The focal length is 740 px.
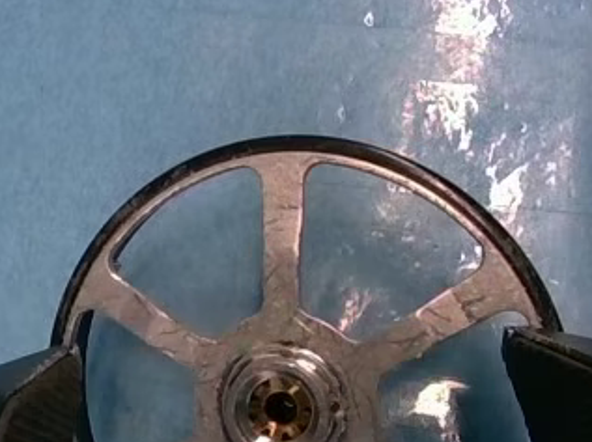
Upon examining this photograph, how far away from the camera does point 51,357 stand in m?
0.09

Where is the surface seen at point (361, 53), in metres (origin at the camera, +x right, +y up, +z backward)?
(0.014, 0.035, -0.160)

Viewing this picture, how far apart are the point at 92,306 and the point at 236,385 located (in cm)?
2.4

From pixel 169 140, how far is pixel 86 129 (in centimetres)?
1.9

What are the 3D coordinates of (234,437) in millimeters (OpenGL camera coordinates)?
(-8, -30, -99)

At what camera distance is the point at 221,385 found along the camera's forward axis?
0.10 meters

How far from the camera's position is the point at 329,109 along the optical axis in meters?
0.16

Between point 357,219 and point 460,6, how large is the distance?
0.175ft

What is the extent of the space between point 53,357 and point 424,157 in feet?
0.28

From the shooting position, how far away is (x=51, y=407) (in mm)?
86

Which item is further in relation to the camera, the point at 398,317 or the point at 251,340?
the point at 398,317

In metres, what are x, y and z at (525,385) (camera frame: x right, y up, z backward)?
(0.030, -0.022, -0.097)

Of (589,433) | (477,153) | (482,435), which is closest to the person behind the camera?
(589,433)

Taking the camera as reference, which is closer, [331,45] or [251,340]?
[251,340]

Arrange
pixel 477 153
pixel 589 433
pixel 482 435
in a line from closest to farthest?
1. pixel 589 433
2. pixel 482 435
3. pixel 477 153

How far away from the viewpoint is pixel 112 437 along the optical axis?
0.13 metres

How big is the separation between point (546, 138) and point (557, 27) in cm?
2.6

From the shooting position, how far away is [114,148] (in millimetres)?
158

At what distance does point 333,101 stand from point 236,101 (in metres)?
0.02

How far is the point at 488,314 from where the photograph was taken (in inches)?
4.18

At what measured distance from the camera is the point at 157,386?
0.13 meters

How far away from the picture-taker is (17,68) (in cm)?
16.7

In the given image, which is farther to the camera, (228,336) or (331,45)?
(331,45)
